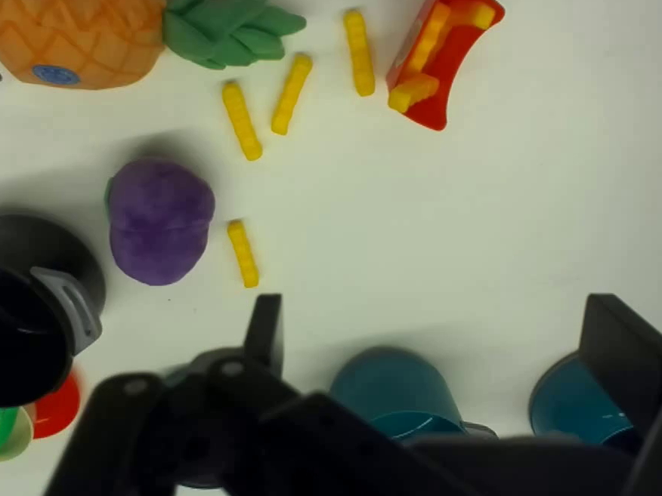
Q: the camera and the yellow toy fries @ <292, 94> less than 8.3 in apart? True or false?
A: false
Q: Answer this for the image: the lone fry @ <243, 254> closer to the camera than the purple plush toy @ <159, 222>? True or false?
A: false
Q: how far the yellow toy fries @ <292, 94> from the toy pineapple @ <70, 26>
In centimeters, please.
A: It's about 14.0 cm.
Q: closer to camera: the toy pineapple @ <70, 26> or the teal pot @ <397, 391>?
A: It looks like the toy pineapple is nearer.
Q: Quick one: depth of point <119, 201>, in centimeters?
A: Depth: 34.1 cm.
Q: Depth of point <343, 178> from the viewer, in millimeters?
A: Looks like 407 mm.
